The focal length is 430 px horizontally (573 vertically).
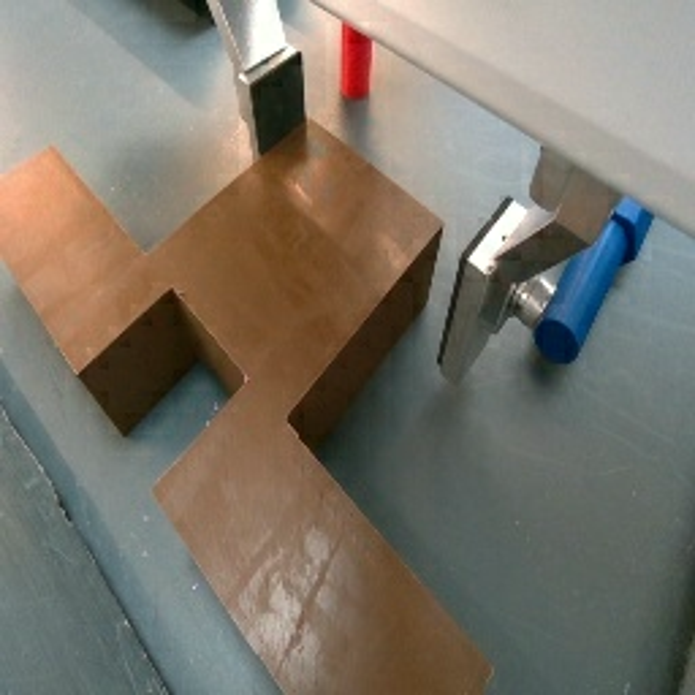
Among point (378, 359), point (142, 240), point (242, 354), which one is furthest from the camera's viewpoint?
point (142, 240)

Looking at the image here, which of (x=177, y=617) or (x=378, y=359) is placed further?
(x=378, y=359)

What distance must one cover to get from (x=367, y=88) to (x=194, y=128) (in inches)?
3.39

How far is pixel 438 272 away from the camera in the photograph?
165 mm

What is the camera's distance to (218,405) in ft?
0.460

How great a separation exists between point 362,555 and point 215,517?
0.033 m

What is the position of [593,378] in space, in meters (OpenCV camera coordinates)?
(0.087, 0.008, 0.145)

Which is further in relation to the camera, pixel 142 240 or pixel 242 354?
pixel 142 240

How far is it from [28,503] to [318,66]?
19.4 centimetres

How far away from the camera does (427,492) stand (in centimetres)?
12.9

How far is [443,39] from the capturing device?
70 millimetres

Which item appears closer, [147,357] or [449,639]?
[449,639]

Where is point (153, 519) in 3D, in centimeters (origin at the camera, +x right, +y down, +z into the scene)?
(-5.5, 3.8, 12.5)

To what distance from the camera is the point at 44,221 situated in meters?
0.134

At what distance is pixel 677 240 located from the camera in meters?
0.172

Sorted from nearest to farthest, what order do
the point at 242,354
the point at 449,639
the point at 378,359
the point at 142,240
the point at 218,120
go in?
the point at 449,639
the point at 242,354
the point at 378,359
the point at 142,240
the point at 218,120

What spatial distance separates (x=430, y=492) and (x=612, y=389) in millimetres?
71

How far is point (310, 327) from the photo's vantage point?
0.117 m

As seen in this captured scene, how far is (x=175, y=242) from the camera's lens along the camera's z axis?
129 millimetres

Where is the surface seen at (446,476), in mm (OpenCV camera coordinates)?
(33, 30, 131)

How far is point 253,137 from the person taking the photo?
0.503ft

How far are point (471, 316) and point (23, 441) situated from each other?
143 mm

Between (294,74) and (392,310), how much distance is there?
80mm
